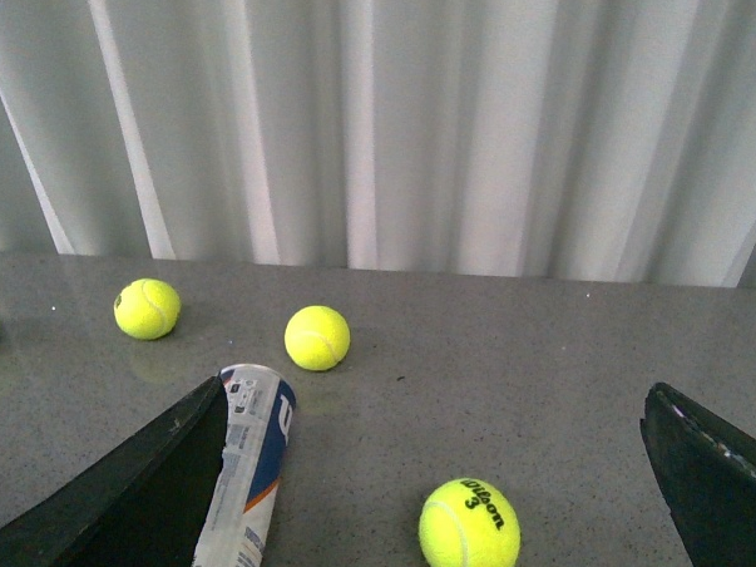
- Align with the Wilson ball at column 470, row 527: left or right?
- Looks like right.
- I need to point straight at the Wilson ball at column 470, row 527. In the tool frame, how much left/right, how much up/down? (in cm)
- It's 4.4 cm to the right and 21.5 cm down in the gripper's frame.
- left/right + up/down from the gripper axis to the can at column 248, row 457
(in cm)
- To center the can at column 248, row 457 on the tool axis, the gripper moves 10.6 cm to the left and 21.2 cm down.
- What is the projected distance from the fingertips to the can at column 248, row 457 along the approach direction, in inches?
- That'd be 6.5 in.
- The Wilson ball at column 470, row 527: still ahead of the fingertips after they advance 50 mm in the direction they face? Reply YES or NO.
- YES.
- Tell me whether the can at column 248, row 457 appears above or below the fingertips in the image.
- The can at column 248, row 457 appears below the fingertips in the image.
